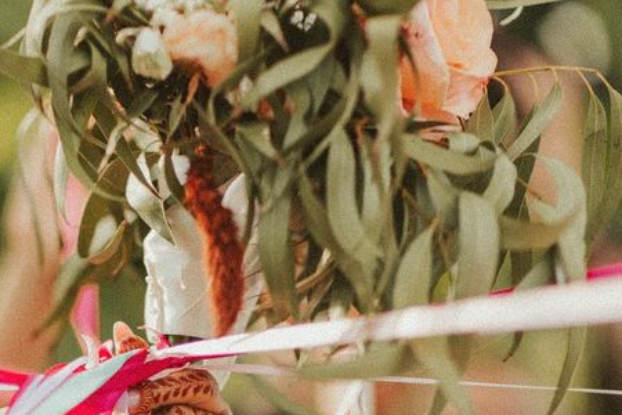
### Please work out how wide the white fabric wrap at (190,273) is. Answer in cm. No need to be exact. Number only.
9

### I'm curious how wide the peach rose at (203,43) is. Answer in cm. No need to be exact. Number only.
5

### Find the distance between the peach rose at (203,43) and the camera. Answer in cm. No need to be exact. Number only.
107

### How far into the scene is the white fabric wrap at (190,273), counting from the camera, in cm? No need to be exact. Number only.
120

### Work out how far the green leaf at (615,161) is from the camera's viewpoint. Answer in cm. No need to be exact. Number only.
118

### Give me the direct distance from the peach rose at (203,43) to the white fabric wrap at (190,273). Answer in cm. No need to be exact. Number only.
19

